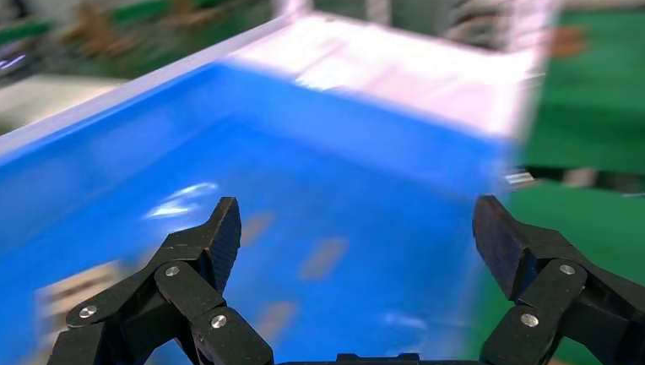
Let me know the depth of the surface at (492,13).
225.9 centimeters.
Please report the distance between the lens and the surface at (343,209).
35.4 centimeters.
Identify whichever of the surface at (568,112) and the surface at (606,193) lies farther from the camera.
The surface at (568,112).
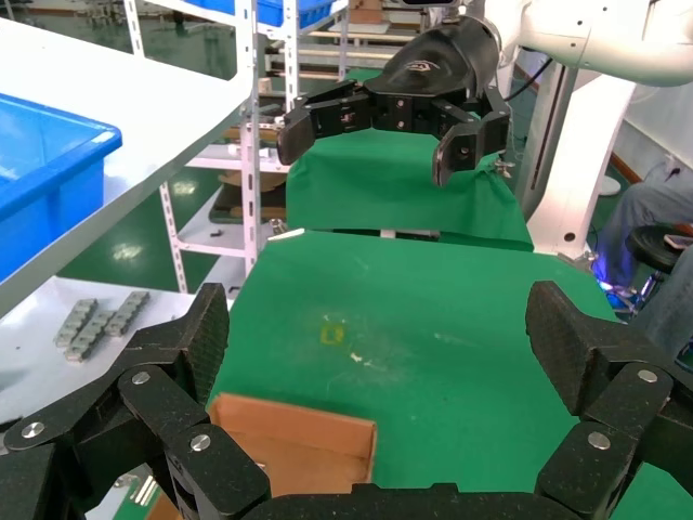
Let me know the depth of the surface at (566,35).
55.2 centimeters.
Please report the distance between the lens and the surface at (511,312).
76.1 centimeters.
Identify whichever of the surface at (59,376) and the surface at (470,182) lies farther from the camera.
The surface at (470,182).
